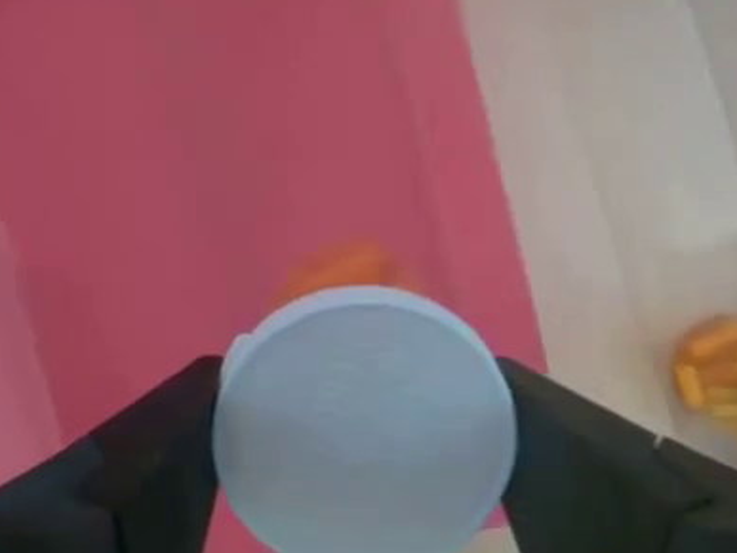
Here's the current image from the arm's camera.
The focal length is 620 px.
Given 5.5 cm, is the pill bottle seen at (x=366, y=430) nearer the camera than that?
no

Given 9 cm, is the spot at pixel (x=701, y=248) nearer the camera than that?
no

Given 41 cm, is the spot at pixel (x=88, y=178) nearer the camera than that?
yes

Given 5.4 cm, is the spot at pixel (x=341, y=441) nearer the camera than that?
no

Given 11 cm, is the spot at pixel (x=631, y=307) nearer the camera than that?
no

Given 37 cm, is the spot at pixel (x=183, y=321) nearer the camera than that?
yes

